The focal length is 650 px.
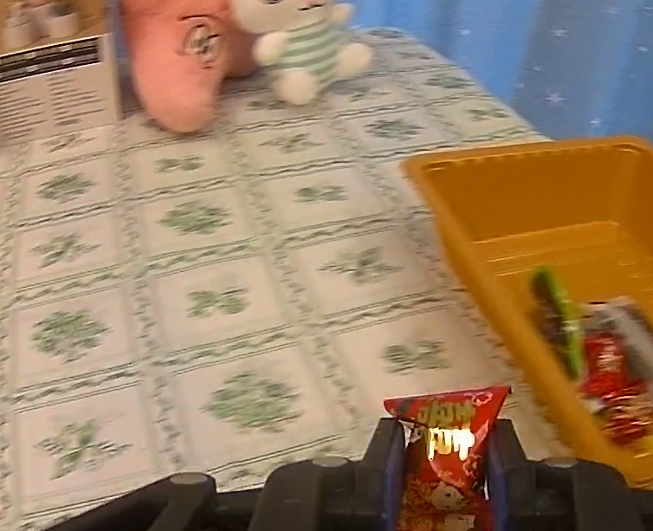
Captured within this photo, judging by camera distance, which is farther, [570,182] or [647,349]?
[570,182]

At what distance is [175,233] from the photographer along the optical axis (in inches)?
18.59

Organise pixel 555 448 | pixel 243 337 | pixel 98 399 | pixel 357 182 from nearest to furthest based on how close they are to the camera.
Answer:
pixel 555 448 → pixel 98 399 → pixel 243 337 → pixel 357 182

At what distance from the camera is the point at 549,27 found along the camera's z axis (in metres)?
0.905

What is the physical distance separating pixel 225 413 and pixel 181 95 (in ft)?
1.065

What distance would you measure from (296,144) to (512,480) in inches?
19.72

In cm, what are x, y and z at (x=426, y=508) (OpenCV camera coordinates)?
(2.0, 5.2, 13.2)

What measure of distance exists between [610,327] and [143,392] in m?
0.285

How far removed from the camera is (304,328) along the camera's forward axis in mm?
405

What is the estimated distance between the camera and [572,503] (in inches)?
3.43

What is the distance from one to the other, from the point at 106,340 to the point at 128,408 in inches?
2.24

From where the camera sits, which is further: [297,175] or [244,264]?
[297,175]

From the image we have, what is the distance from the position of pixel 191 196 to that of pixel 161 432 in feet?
0.726

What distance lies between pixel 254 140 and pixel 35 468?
0.355 m

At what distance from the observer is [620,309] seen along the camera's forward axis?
0.384m

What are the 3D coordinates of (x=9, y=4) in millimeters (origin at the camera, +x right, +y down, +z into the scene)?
(-299, -232, 507)

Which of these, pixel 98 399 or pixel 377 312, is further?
pixel 377 312

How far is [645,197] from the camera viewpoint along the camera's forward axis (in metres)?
0.468

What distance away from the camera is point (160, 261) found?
1.476 feet

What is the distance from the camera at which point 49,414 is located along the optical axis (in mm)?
348

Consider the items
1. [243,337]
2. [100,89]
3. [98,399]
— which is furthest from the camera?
[100,89]

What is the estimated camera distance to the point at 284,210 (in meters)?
0.496

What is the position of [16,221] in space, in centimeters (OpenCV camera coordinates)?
(-25.6, -3.6, 48.7)
